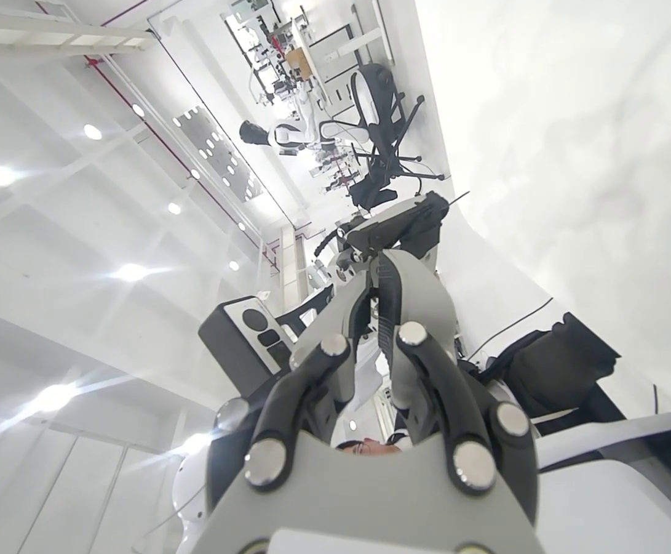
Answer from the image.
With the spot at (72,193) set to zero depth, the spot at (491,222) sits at -3.9 m.
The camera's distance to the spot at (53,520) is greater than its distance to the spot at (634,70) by 3.2 m.
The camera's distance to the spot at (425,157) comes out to 2.5 m.
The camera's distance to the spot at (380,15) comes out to 2.0 m.
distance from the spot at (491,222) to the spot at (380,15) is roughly 2.5 m
